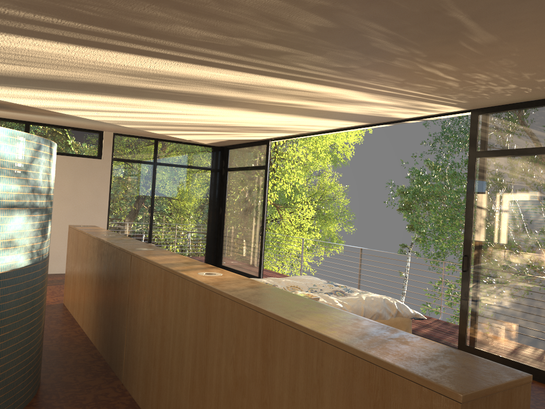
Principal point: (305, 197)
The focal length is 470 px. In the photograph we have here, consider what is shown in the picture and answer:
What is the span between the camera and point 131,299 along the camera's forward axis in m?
3.42

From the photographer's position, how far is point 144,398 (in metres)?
3.04

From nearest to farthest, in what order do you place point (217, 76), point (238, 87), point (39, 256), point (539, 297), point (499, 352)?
point (217, 76) → point (238, 87) → point (39, 256) → point (539, 297) → point (499, 352)

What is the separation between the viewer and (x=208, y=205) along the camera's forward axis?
951 cm

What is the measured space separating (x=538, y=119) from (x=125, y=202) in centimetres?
696

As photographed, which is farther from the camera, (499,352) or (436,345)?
(499,352)

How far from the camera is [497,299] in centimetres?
445

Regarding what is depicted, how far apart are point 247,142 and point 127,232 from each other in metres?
2.75

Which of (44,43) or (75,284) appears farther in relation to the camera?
(75,284)

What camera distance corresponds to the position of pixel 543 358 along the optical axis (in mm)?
4058

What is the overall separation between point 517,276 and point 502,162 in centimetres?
107

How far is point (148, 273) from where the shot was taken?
313 cm

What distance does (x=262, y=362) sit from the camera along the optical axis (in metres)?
1.87

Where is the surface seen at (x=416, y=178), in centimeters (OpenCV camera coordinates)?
(304, -51, 1280)

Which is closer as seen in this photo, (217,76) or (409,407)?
(409,407)

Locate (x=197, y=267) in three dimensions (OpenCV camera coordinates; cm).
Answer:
(-67, 43, 293)

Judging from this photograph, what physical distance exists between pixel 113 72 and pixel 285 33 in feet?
2.80

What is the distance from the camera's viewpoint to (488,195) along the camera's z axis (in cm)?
459

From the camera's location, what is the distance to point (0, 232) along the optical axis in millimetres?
2657

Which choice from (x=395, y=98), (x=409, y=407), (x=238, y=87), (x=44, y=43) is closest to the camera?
(x=409, y=407)

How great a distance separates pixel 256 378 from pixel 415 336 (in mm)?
690

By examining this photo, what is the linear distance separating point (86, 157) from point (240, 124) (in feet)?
15.1

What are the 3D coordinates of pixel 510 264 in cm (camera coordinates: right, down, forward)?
(190, 62, 436)
